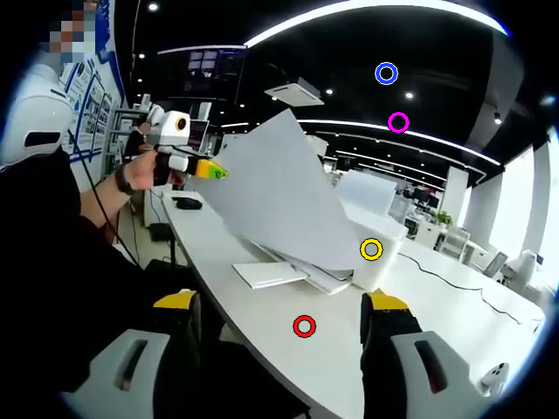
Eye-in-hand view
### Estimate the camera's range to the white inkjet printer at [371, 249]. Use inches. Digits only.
11.8

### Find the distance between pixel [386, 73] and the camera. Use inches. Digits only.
72.7

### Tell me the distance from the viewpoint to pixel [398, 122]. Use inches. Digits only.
127.1

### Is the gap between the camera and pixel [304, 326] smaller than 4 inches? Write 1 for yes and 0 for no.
0

